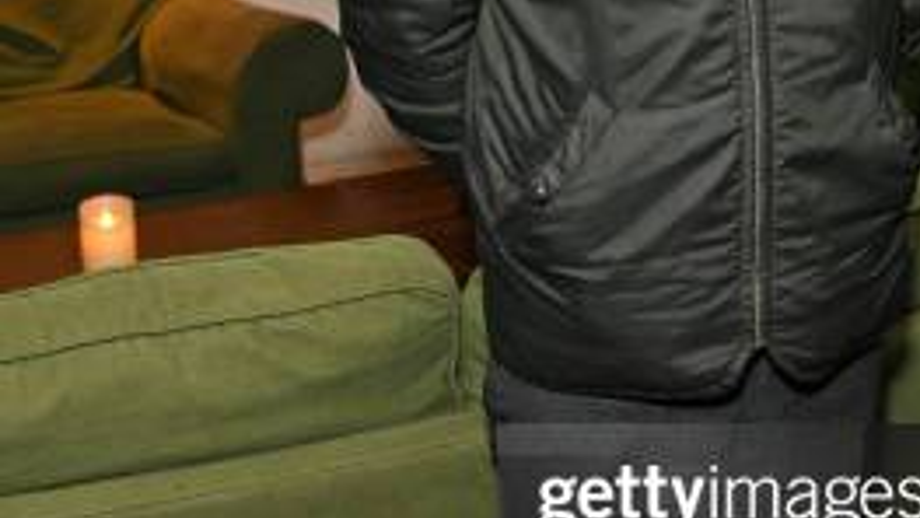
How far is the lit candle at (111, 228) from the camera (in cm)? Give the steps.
Endpoints: (107, 193), (107, 270)
Actual size ≈ 12.0 cm
Size in pixels = 270 - 193 = 77 px
Focal length ≈ 2090 px
Depth = focal length * actual size / size in pixels = 2090 * 12.0 / 77 = 325.7 cm
